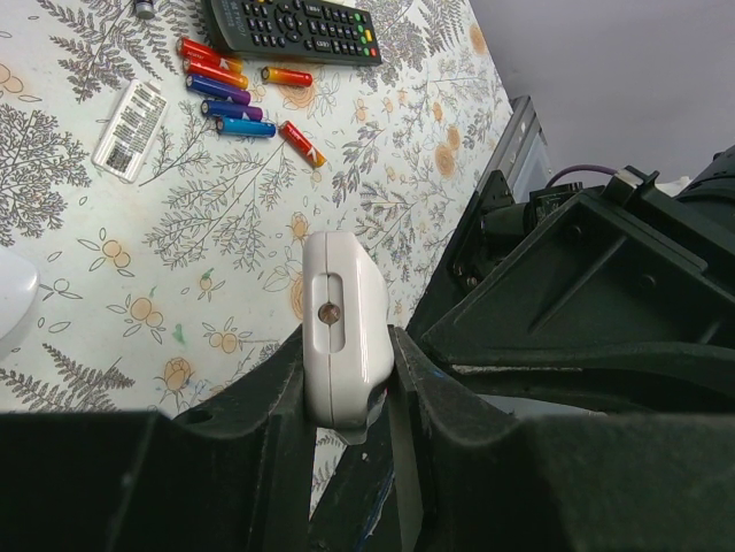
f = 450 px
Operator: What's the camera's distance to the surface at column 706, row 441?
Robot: It's roughly 3.2 centimeters from the lens.
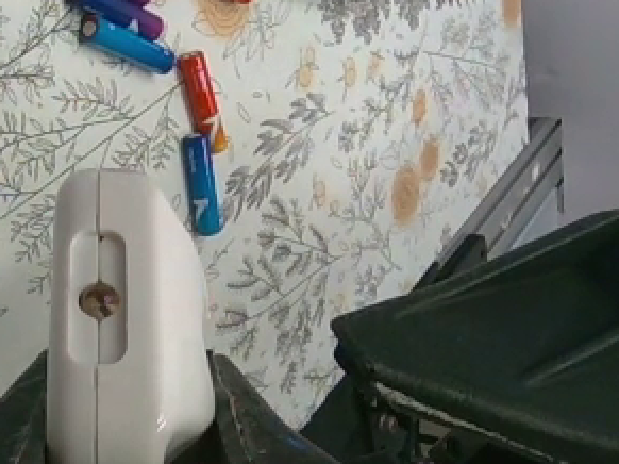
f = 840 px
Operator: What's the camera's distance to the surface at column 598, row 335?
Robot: It's roughly 17.4 centimeters from the lens.
